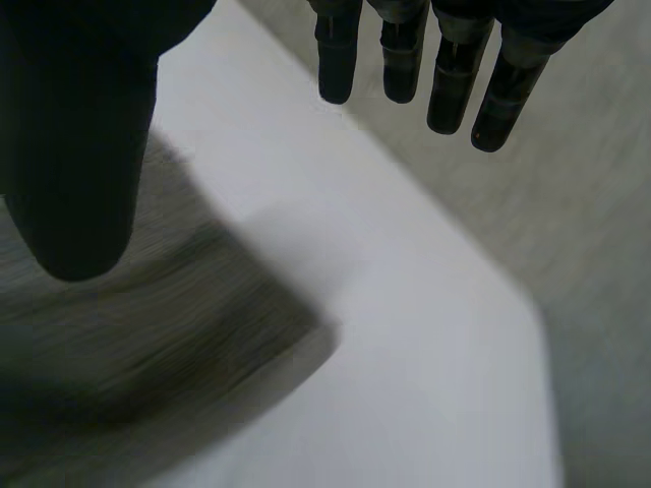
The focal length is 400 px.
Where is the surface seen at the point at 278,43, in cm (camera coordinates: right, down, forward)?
(-6.9, -31.0, 62.5)

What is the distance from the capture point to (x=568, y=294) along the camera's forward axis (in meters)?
0.613

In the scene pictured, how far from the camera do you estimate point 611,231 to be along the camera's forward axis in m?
0.554

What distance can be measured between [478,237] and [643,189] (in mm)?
216

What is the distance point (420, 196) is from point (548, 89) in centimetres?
21.7

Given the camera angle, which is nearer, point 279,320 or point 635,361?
point 279,320

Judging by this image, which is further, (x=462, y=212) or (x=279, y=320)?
(x=462, y=212)

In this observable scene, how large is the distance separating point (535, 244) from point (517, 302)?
9.3 centimetres

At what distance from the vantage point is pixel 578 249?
582 mm

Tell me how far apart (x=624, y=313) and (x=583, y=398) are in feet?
0.584

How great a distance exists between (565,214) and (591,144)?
100 mm

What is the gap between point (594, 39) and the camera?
48.1 centimetres

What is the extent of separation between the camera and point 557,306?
24.68 inches

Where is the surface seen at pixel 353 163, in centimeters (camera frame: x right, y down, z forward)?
(4.4, -10.7, 55.5)

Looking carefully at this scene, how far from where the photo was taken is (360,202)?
0.514 m

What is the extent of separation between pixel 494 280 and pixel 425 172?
19.6 cm

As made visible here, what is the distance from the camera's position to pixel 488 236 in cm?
62.8

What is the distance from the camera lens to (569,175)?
549 millimetres

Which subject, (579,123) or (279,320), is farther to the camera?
(579,123)

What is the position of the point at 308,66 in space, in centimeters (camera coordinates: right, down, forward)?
(-2.1, -27.7, 63.5)

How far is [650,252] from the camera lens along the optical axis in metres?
0.545
